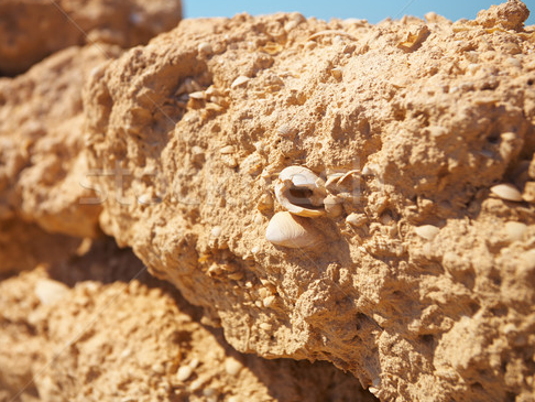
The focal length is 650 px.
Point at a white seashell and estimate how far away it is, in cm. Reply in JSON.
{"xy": [291, 231], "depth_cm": 36.6}
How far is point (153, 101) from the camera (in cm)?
45.4
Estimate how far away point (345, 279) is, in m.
0.368
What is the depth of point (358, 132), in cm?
35.4
